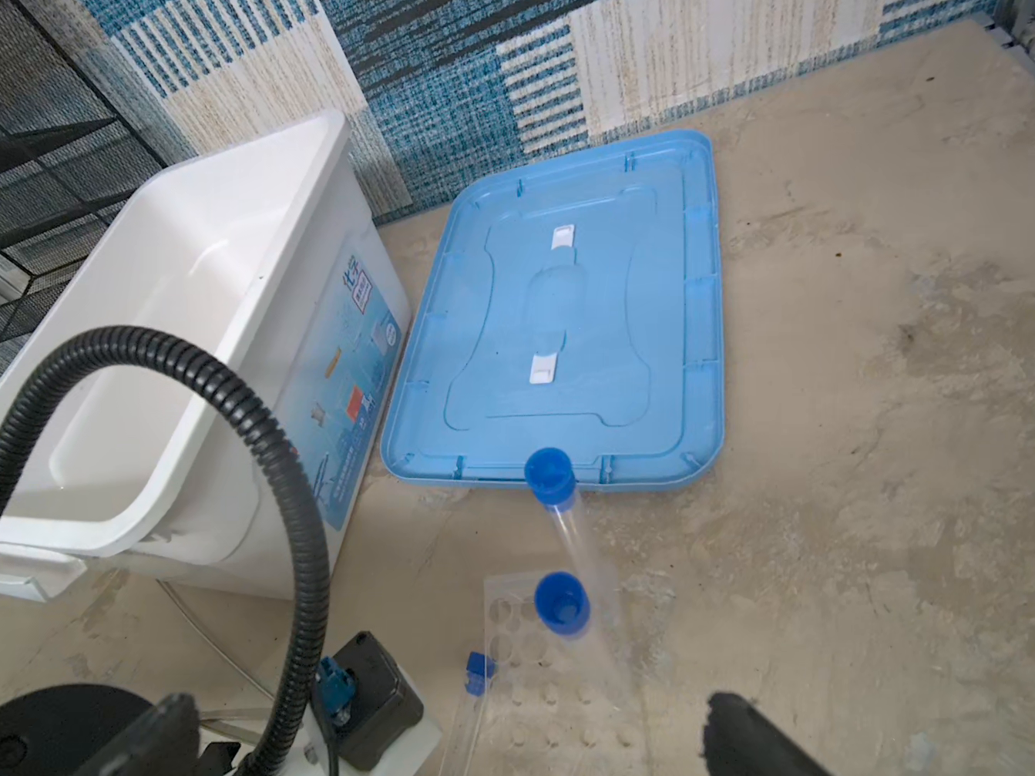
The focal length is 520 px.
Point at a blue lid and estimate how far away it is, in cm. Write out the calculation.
Position in the image: (566, 339)
Endpoints: (418, 310), (720, 310)
Apparent size = 720 - 418 = 302 px
True size ≈ 25.1 cm
Depth = focal length * true size / apparent size = 520 * 25.1 / 302 = 43.2 cm
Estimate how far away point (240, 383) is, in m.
0.13
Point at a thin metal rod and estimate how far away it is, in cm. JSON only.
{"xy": [257, 689], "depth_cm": 36.6}
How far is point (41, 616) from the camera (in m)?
0.50
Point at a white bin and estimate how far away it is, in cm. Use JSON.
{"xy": [309, 288], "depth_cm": 34.7}
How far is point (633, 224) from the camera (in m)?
0.44
